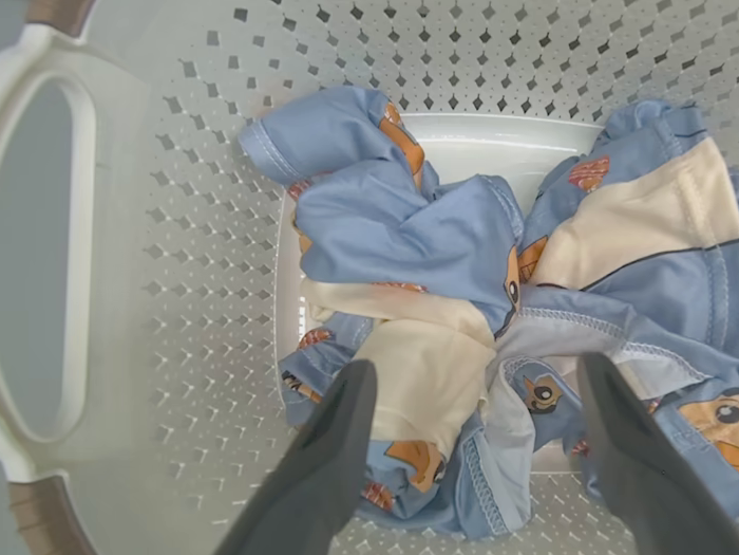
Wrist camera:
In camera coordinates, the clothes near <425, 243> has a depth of 18.7cm.
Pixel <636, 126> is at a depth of 21.3cm.
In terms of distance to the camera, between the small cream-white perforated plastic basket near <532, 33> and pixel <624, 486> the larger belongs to the small cream-white perforated plastic basket near <532, 33>.
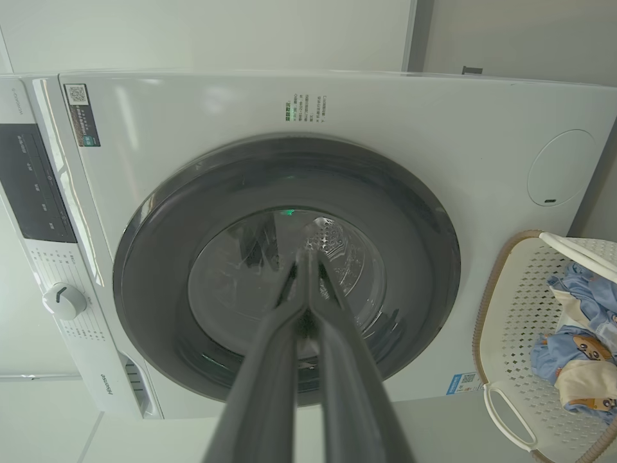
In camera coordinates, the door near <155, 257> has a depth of 37.1cm.
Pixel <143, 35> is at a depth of 87.1cm.
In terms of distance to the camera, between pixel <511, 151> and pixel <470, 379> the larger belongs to pixel <470, 379>.
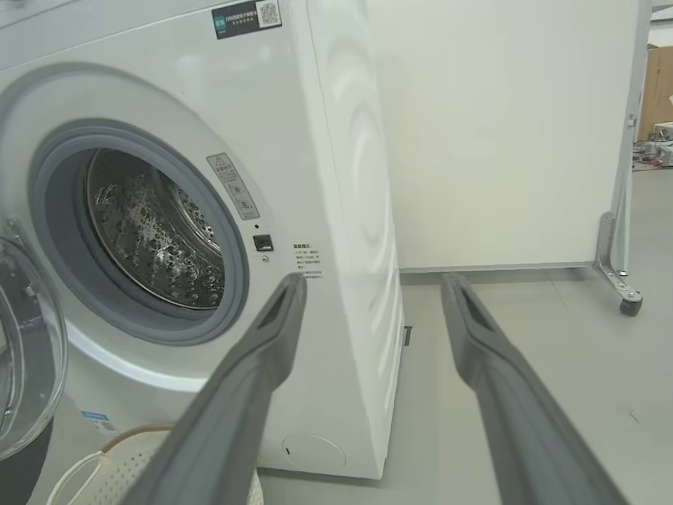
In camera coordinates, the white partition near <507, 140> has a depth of 88.7cm.
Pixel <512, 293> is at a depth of 100.7cm.
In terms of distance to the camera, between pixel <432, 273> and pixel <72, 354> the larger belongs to pixel <432, 273>.
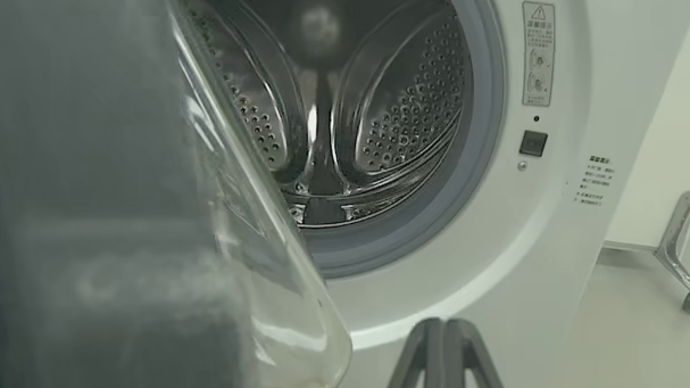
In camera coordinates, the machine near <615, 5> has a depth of 42.9cm.
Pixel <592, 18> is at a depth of 43.5cm.
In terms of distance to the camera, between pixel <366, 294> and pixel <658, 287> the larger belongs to pixel <658, 287>.
